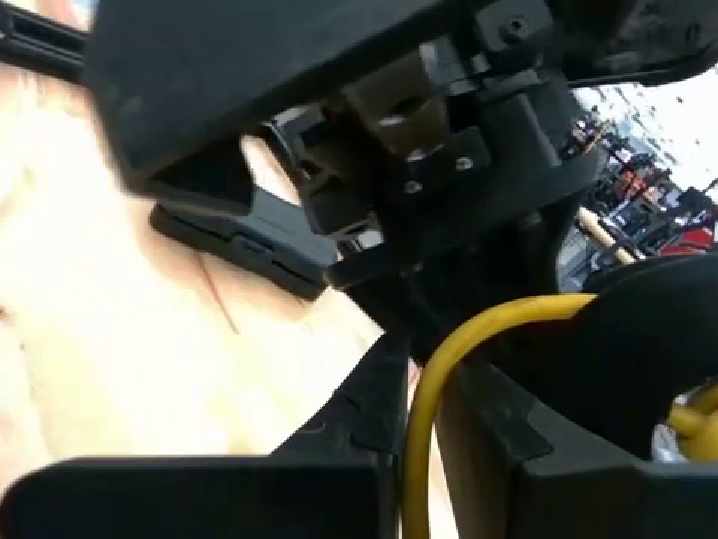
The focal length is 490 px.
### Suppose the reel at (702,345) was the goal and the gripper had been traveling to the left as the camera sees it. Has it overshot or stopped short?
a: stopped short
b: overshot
b

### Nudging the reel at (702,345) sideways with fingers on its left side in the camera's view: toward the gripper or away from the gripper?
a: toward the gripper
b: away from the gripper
b

